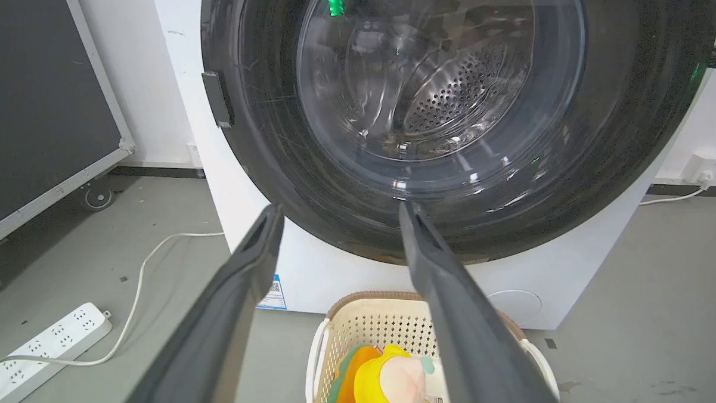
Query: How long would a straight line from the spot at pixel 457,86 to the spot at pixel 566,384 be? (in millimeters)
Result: 545 mm
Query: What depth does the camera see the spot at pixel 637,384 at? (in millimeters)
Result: 503 mm
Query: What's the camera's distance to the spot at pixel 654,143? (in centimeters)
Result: 28.8 cm
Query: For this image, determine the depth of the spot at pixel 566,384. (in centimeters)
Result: 50.9 cm
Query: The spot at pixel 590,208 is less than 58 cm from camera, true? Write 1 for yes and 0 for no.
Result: 1
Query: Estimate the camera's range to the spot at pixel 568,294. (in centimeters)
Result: 49.6 cm
